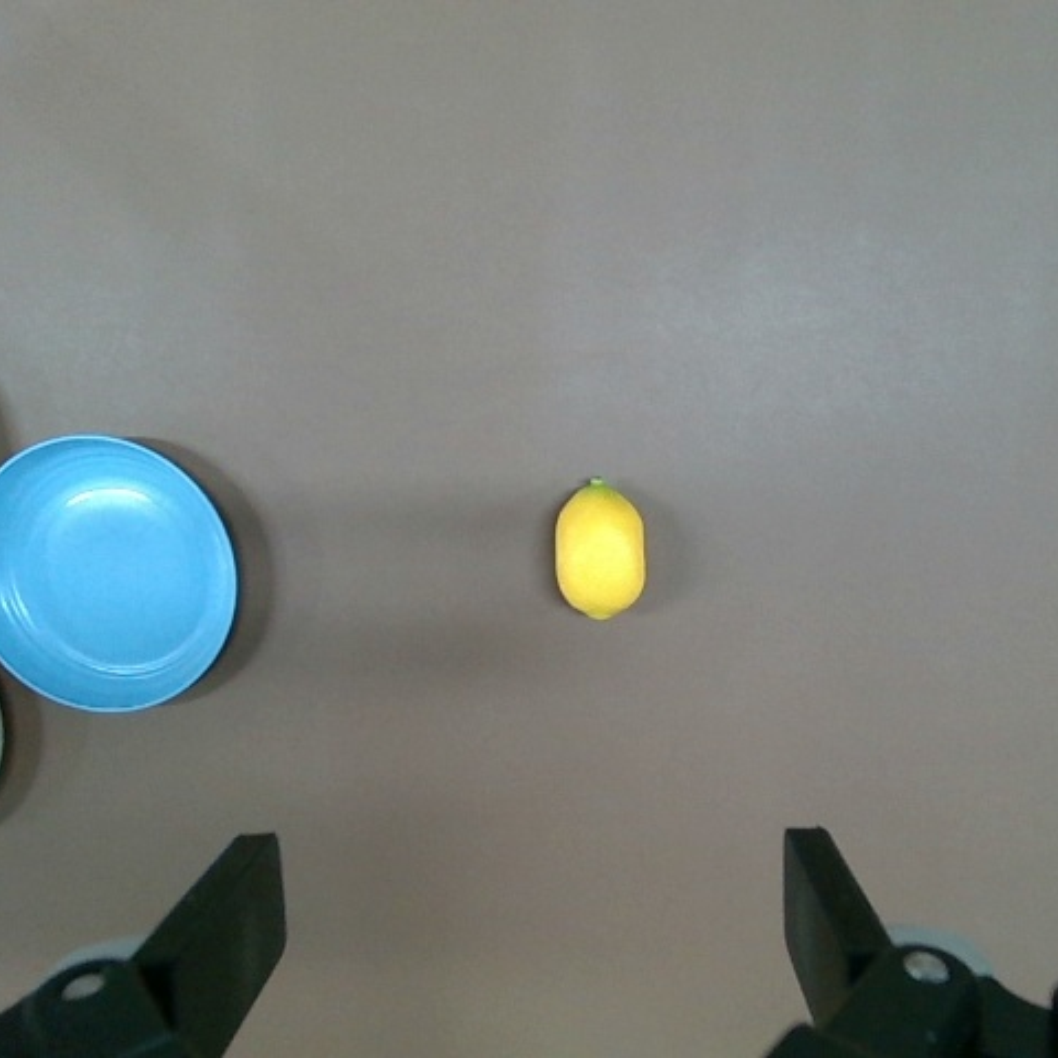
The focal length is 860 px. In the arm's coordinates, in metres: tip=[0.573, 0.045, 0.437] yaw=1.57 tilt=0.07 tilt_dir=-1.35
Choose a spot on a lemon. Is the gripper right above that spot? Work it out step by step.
Lemon: pixel (598, 523)
Going straight down, the gripper lands at: (607, 549)
Gap right in the picture ≈ -0.006 m
Gap up in the picture ≈ 0.016 m
Picture right, in the arm's axes = (cos(yaw), sin(yaw)) = (cos(1.57), sin(1.57)) = (0.001, 1.000)
Picture up, in the arm's axes = (-sin(yaw), cos(yaw)) = (-1.000, 0.001)
Move = gap right · picture right + gap up · picture up = -0.006 · (0.001, 1.000) + 0.016 · (-1.000, 0.001) = (-0.016, -0.006) m
Target = tip + move = (0.573, 0.045) + (-0.016, -0.006) = (0.557, 0.039) m
Distance to move = √((-0.016)² + (-0.006)²) = 0.017 m
Lined up (within 0.02 m)? 0.017 < 0.02, so yes
